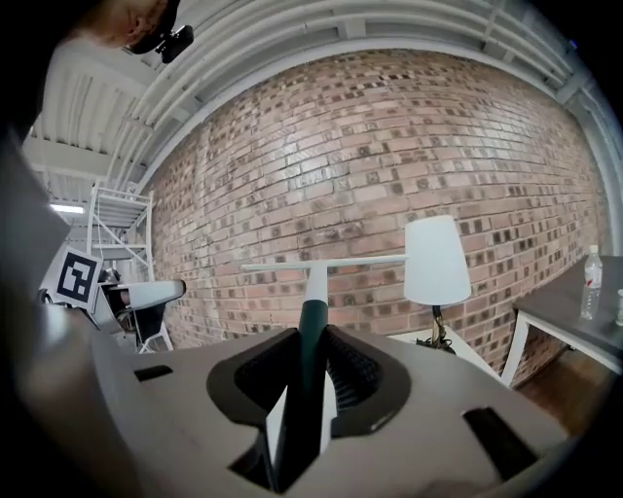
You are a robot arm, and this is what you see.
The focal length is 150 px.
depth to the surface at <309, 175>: 55 centimeters
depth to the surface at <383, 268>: 48 centimeters
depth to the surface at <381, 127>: 47 centimeters
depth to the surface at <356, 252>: 50 centimeters
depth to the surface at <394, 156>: 46 centimeters
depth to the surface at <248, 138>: 65 centimeters
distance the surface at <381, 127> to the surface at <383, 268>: 57 centimeters
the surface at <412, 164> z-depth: 44 centimeters
